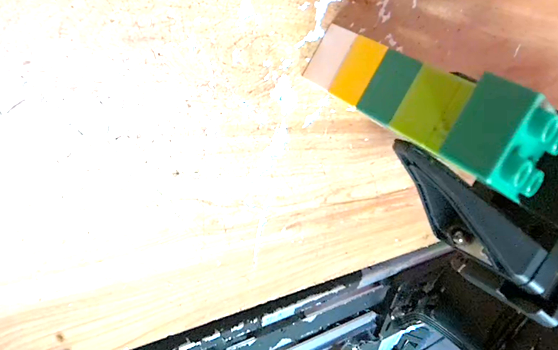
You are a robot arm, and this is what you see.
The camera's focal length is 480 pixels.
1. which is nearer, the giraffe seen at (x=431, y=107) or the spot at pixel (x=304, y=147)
giraffe seen at (x=431, y=107)
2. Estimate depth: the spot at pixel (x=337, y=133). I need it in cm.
31.1
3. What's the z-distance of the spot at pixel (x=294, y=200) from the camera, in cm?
31.5
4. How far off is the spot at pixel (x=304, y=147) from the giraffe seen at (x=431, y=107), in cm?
9.0
